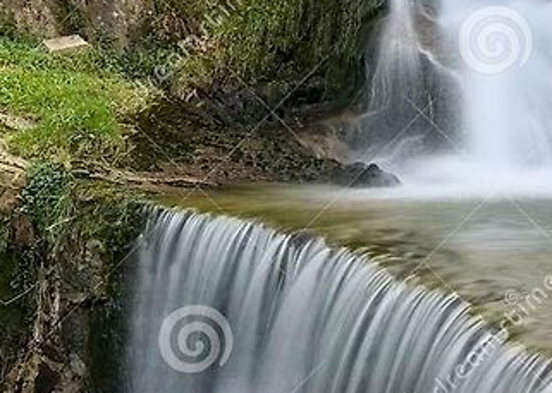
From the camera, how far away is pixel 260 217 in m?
7.49

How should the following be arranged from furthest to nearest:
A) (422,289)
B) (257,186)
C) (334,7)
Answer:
(334,7) > (257,186) > (422,289)

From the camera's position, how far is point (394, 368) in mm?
5387

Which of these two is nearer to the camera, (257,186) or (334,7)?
(257,186)

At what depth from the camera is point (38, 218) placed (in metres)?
8.46

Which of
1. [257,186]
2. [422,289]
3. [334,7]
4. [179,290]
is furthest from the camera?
[334,7]

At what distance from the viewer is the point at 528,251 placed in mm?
6473

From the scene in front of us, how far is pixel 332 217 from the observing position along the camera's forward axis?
7568 millimetres

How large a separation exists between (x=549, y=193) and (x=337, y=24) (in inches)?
119

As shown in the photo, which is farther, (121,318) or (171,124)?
(171,124)

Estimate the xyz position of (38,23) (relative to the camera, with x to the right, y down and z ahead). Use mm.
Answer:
(-2220, -1629, 11109)

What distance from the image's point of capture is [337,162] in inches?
394

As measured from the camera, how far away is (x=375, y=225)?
7.29m

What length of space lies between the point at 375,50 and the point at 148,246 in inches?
140

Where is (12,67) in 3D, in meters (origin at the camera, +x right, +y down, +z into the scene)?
(-2.29, -1.12, 10.34)

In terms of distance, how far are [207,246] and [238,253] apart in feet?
1.00

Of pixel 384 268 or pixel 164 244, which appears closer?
pixel 384 268

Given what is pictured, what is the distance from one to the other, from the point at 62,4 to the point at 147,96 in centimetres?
150

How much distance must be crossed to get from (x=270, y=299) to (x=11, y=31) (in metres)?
5.29

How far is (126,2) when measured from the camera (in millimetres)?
11245

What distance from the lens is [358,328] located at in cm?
582

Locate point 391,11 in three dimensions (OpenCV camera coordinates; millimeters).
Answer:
(1066, -1716, 10741)

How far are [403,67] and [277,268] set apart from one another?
159 inches
